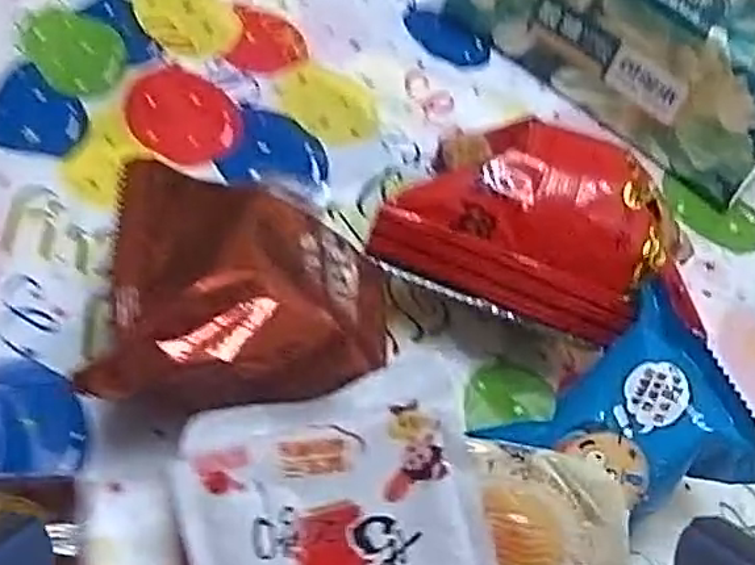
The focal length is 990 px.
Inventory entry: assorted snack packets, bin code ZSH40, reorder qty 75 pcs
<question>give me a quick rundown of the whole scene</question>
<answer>Several small wrapped packets in different colours are lying close together on a white surface printed with colourful balloons. A larger greenish pack sits at the top right. The image is a bit blurry, and the foil wrappers catch some glare.</answer>
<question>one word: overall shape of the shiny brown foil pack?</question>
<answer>Pyramidal</answer>
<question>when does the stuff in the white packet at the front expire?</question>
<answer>Can't tell its expiry date from this photo.</answer>
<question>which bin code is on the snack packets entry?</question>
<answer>Bin code ZSH40</answer>
<question>Edge to edge, how wide is the red packet at (521, 216)?</question>
<answer>0.080 meters</answer>
